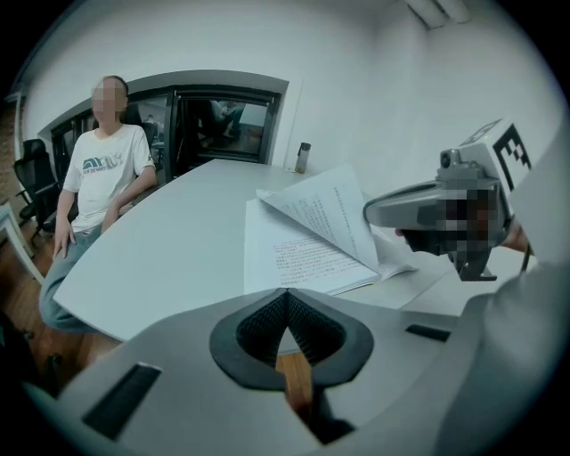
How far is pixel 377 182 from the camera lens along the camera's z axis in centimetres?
77.3

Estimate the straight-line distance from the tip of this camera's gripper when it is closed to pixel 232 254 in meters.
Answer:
0.106

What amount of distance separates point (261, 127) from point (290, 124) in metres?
0.395

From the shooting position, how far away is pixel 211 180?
417mm

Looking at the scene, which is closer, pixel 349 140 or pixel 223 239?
pixel 223 239

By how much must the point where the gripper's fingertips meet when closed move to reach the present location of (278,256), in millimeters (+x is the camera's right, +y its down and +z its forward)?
(-19, -9, 74)

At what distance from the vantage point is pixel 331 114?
815 mm

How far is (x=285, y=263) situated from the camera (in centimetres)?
17.6

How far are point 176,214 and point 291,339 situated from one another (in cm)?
27.9

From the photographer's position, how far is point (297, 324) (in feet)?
0.276

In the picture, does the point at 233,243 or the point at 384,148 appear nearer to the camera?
the point at 233,243

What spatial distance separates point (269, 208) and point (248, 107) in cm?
121.7

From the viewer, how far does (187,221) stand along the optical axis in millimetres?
211

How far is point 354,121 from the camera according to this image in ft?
2.809

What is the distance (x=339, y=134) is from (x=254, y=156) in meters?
0.831

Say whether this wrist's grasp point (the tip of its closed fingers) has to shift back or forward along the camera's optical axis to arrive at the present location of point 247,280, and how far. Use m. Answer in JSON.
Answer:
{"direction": "forward", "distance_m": 0.036}

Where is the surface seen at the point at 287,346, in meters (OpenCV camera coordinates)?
(0.001, 0.111, 0.099)

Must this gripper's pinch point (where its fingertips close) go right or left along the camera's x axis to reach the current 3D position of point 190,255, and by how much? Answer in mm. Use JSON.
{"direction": "left", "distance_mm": 136}

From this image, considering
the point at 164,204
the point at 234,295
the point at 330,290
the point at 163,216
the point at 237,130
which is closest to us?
the point at 234,295

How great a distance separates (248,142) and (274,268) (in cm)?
134.8

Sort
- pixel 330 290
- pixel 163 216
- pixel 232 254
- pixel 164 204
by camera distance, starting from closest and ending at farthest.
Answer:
pixel 330 290, pixel 232 254, pixel 163 216, pixel 164 204

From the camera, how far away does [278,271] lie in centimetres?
16.5

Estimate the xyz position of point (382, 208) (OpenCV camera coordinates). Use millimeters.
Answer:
(94, -16, 116)

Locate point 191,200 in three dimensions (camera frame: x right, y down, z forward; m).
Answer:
(-0.220, -0.056, 0.276)

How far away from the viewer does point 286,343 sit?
100 millimetres

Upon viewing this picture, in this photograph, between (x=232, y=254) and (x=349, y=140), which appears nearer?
(x=232, y=254)

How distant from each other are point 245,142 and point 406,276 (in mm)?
1449
